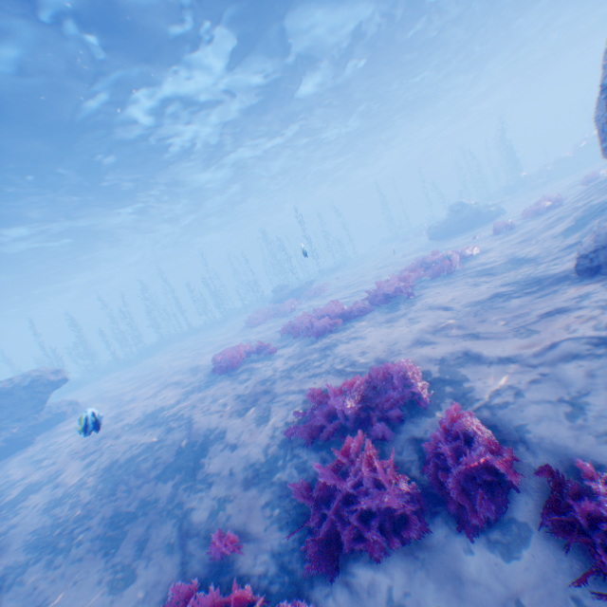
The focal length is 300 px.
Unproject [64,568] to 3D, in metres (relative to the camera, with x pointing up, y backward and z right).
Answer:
(-4.44, -5.09, -4.01)

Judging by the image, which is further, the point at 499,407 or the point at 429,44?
the point at 429,44

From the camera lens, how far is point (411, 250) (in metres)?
23.6

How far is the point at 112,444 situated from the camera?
8.88 metres

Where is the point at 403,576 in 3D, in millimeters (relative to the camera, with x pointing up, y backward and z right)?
(-3006, -3346, 1103)

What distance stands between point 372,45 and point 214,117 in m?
10.3

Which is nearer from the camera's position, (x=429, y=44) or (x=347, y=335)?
(x=347, y=335)

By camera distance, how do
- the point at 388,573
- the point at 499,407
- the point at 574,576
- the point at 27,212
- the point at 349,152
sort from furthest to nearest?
the point at 349,152 → the point at 27,212 → the point at 499,407 → the point at 388,573 → the point at 574,576

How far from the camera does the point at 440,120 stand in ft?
139

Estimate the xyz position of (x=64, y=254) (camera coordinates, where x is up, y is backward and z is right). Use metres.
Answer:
(4.97, -30.86, -24.35)

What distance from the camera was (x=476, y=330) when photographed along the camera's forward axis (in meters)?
6.12

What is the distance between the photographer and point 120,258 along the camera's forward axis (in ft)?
137

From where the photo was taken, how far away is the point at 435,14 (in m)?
17.8

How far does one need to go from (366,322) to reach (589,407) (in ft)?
21.5

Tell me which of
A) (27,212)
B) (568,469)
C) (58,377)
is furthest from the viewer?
(27,212)

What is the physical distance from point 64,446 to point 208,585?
10.0 meters

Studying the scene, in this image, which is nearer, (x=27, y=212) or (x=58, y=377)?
(x=58, y=377)

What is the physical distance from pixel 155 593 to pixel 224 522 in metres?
1.15

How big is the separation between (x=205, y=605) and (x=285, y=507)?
1.44 meters

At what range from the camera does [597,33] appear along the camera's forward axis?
3403 centimetres

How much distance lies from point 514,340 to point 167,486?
6985 millimetres

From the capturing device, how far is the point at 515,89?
141 feet

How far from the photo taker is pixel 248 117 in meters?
20.1
